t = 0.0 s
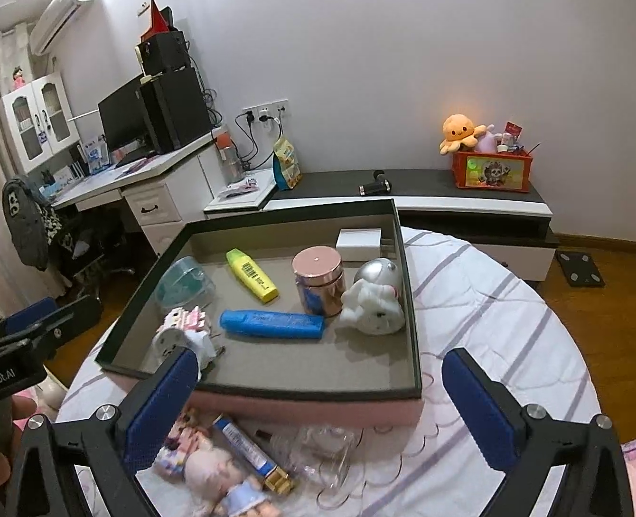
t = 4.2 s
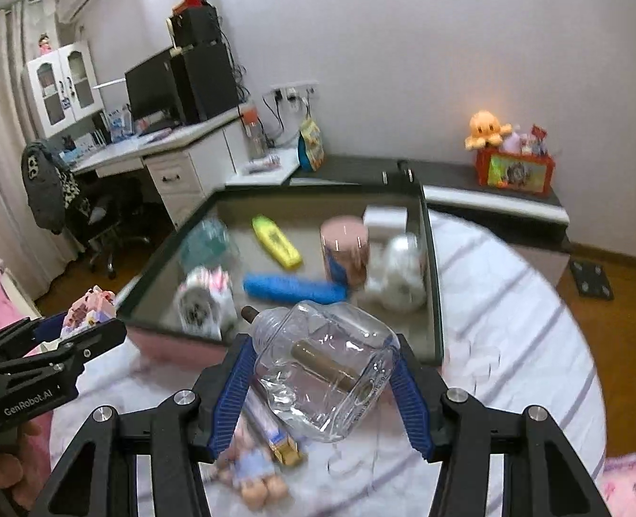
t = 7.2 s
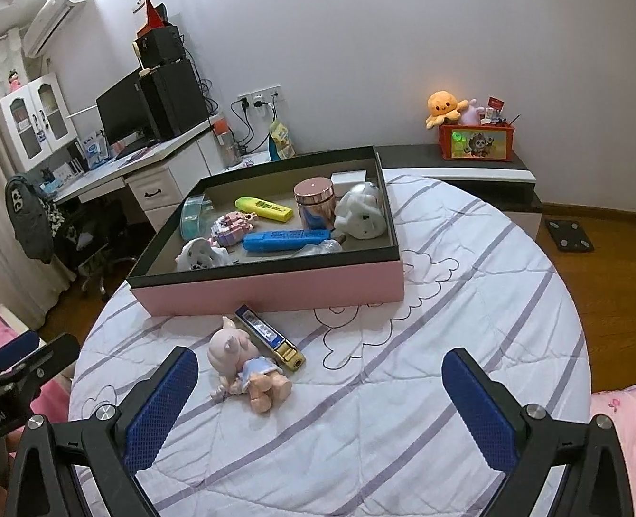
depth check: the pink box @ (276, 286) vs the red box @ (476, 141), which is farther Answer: Between the pink box @ (276, 286) and the red box @ (476, 141), the object deeper in the scene is the red box.
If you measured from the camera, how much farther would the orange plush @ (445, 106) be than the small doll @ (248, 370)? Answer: Taking the small doll @ (248, 370) as the reference, the orange plush @ (445, 106) is farther away by 0.786 meters.
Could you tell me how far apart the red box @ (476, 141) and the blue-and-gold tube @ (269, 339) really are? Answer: The segment joining the red box @ (476, 141) and the blue-and-gold tube @ (269, 339) has a length of 1.171 meters.
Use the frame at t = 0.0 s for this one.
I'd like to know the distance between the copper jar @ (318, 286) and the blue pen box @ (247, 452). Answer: The segment joining the copper jar @ (318, 286) and the blue pen box @ (247, 452) has a length of 0.147 meters.
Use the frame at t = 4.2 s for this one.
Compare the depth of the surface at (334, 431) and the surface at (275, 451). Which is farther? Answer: When the surface at (334, 431) and the surface at (275, 451) are compared by camera distance, the farther is the surface at (275, 451).
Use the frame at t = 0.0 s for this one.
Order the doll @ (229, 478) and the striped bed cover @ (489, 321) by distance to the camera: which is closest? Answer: Out of the doll @ (229, 478) and the striped bed cover @ (489, 321), closest to the camera is the doll.
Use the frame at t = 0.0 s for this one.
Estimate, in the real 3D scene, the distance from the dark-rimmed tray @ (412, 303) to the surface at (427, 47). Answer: The dark-rimmed tray @ (412, 303) and the surface at (427, 47) sit about 1.197 meters from each other.
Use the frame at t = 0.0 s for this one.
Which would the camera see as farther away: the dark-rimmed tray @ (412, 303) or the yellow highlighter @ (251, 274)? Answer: Of the dark-rimmed tray @ (412, 303) and the yellow highlighter @ (251, 274), the more remote from the camera is the yellow highlighter.
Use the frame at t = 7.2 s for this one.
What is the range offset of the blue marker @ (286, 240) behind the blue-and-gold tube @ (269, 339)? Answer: How much farther the blue marker @ (286, 240) is than the blue-and-gold tube @ (269, 339) from the camera: 0.095 meters.
